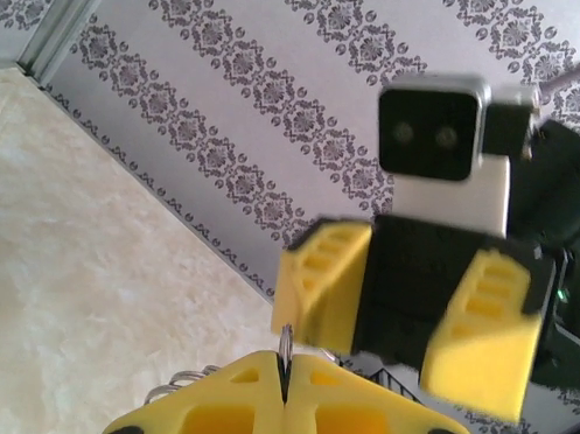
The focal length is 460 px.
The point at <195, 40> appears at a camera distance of 64.7 centimetres.
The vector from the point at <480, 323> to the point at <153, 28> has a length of 64.7 centimetres.
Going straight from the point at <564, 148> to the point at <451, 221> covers 9.0 centimetres.
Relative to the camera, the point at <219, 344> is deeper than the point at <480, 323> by 37.7 centimetres.
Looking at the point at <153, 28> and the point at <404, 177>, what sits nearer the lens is the point at <404, 177>.
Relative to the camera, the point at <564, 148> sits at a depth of 24.3 centimetres.
